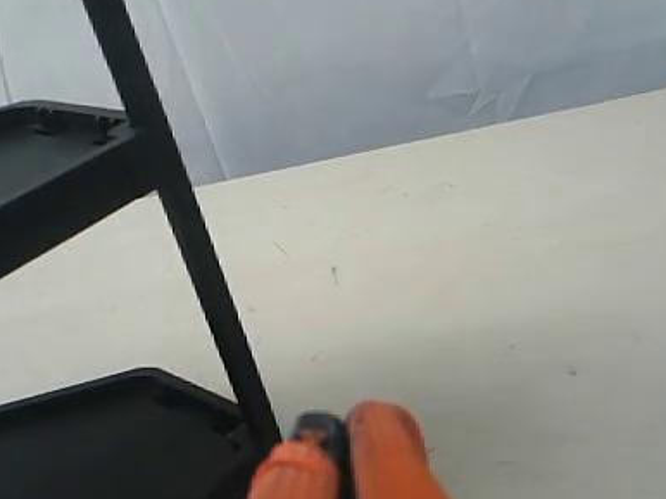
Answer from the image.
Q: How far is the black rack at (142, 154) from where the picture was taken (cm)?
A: Somewhere near 30.8cm.
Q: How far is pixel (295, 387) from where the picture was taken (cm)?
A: Somewhere near 46.5cm.
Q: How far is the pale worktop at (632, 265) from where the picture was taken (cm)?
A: Somewhere near 47.6cm.
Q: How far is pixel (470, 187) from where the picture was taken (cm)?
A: Somewhere near 60.5cm.
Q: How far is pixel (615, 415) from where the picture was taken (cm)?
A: Somewhere near 38.6cm.
